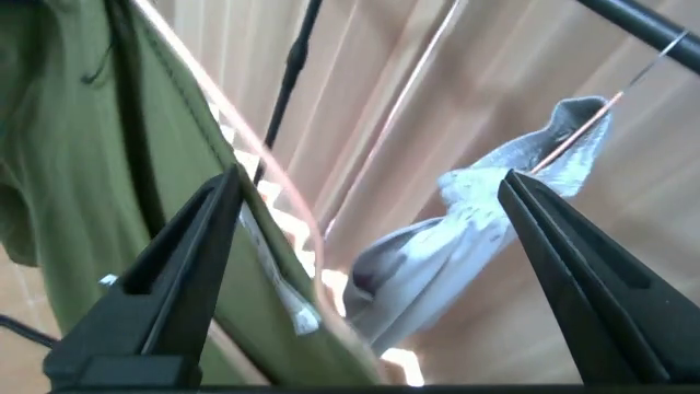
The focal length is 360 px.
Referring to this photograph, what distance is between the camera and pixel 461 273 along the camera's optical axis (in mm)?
325

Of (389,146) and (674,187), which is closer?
(674,187)

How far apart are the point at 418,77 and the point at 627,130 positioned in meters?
0.341

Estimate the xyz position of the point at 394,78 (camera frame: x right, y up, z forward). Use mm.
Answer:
(91, 240, 707)

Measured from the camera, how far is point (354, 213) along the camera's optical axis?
0.977 meters

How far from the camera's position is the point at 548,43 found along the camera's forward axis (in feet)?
1.711

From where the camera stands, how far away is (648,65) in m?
0.467

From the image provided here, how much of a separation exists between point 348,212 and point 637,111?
661 mm

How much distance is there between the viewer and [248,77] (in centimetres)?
100.3

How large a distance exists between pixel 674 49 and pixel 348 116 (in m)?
0.602

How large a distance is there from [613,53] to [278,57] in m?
0.697

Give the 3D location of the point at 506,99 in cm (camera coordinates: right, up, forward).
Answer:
(26.5, 16.8, 59.4)

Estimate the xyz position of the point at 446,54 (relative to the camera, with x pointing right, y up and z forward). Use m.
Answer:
(0.172, 0.253, 0.620)

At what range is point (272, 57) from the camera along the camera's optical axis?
90.4cm

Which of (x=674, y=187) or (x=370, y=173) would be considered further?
(x=370, y=173)

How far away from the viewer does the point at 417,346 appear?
3.439ft

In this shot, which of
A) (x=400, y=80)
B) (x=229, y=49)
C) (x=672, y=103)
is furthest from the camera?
(x=229, y=49)

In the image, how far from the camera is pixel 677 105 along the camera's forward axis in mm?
464

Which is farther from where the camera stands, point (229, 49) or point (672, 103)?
point (229, 49)

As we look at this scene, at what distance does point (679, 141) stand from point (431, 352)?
0.775 metres

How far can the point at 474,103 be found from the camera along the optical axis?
2.061ft

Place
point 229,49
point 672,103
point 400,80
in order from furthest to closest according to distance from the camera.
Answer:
1. point 229,49
2. point 400,80
3. point 672,103

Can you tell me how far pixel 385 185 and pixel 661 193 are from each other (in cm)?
50.2
